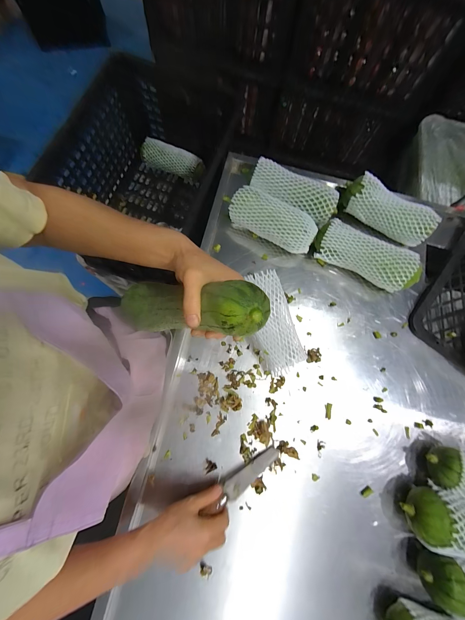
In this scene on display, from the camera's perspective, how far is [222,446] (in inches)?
17.19

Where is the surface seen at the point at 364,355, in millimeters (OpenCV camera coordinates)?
(266, 93, 489)

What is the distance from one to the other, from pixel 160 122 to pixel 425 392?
3.149ft

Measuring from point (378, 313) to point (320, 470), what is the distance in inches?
12.95

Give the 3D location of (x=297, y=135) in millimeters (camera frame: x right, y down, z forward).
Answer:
(275, -740, 1030)

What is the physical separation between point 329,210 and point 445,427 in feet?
1.558

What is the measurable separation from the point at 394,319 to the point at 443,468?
26.5cm

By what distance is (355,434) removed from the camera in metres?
0.447

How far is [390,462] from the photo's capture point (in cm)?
44.0

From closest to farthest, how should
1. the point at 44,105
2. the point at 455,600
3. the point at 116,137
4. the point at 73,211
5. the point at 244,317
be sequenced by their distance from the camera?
1. the point at 244,317
2. the point at 73,211
3. the point at 455,600
4. the point at 116,137
5. the point at 44,105

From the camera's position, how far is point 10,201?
0.740 feet

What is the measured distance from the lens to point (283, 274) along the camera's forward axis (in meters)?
0.517

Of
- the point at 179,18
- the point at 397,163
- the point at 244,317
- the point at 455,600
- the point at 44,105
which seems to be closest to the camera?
the point at 244,317

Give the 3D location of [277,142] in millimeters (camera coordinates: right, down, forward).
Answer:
(201, -747, 1078)

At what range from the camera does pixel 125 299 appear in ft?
1.131

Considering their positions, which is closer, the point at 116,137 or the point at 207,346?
the point at 207,346

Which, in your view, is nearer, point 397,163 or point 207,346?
point 207,346

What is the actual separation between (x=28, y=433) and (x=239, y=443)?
33.9cm

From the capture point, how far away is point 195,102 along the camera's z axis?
63.8 centimetres

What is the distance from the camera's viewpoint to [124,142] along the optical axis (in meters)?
0.703

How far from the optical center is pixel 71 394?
22.0 cm

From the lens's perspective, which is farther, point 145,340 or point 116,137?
point 116,137

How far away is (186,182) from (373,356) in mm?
744
